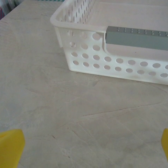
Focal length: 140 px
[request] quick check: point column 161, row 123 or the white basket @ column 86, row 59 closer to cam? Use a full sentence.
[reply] Between point column 161, row 123 and the white basket @ column 86, row 59, the one that comes first in depth is point column 161, row 123.
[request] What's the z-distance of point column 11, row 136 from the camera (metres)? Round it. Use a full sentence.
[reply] The distance between the lens and point column 11, row 136 is 0.08 metres.
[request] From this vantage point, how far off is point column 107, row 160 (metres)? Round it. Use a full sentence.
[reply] In camera coordinates, point column 107, row 160 has a depth of 0.13 metres.
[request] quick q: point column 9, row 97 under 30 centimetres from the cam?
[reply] Yes
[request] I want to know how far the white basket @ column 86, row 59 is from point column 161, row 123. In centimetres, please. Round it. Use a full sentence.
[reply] The 3D distance between the white basket @ column 86, row 59 and point column 161, row 123 comes to 12 centimetres.
